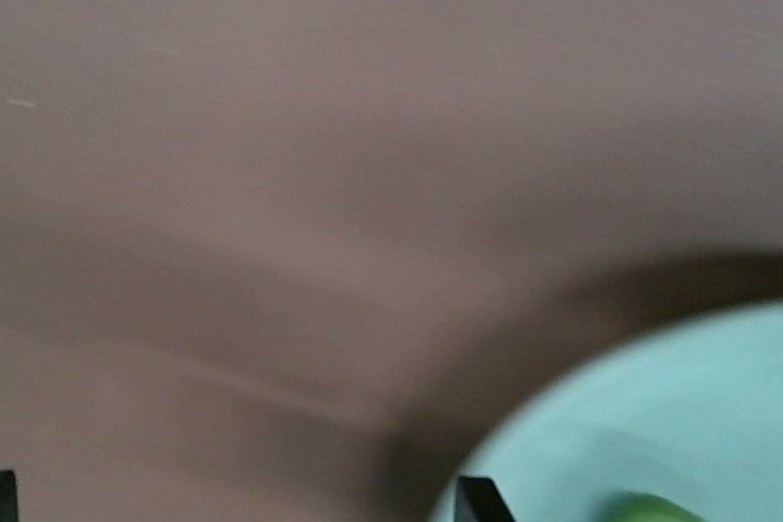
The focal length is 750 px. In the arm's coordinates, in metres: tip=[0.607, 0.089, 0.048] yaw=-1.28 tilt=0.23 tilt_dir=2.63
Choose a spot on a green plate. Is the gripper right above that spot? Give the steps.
Green plate: pixel (747, 413)
Spot straight below the gripper: (281, 382)
Error right in the image ≈ 0.121 m
Error up in the image ≈ 0.004 m
Image right, in the arm's axes = (cos(yaw), sin(yaw)) = (cos(-1.28), sin(-1.28)) = (0.287, -0.958)
Image up, in the arm's axes = (-sin(yaw), cos(yaw)) = (0.958, 0.287)
Move = error right × image right + error up × image up = 0.121 × (0.287, -0.958) + 0.004 × (0.958, 0.287) = (0.039, -0.115) m
Target = tip + move = (0.607, 0.089) + (0.039, -0.115) = (0.646, -0.026) m
Length of the move = √(0.039² + (-0.115)²) = 0.121 m
Lined up (within 0.02 m)? 0.121 ≥ 0.02, so no
